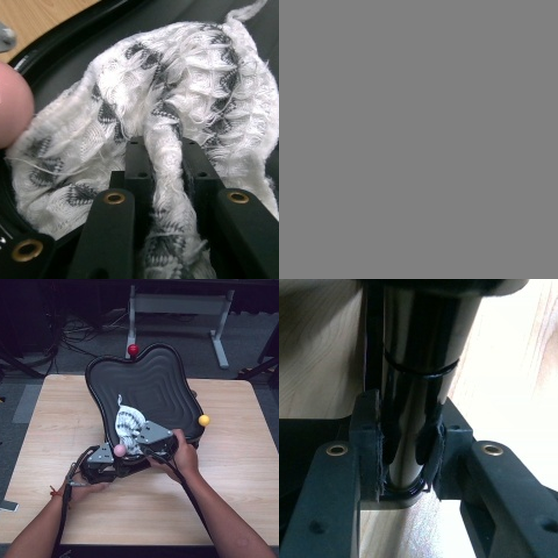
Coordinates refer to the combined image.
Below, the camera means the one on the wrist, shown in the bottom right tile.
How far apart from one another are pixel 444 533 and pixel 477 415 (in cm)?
6.6

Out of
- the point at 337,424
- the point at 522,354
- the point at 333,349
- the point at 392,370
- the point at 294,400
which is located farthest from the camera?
the point at 522,354

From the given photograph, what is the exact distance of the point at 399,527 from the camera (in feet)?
0.34

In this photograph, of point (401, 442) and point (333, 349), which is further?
point (333, 349)

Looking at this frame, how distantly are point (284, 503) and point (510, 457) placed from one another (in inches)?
2.51

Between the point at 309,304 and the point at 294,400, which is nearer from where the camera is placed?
the point at 294,400

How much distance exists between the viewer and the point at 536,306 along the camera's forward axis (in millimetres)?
217

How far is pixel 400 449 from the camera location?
8.4cm

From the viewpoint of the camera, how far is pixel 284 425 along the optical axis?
10.2 cm

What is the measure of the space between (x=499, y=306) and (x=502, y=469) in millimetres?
179

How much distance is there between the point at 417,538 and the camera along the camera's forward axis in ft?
0.34

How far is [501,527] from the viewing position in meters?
0.06

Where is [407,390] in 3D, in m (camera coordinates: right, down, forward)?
(-0.003, -0.007, 0.068)

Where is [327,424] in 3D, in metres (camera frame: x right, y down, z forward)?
(-0.040, 0.003, 0.105)

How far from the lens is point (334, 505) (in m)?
0.05

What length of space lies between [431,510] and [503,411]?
0.238 feet

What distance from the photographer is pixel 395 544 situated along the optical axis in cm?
10.1

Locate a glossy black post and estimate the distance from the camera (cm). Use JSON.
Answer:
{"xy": [422, 349], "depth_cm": 5.8}
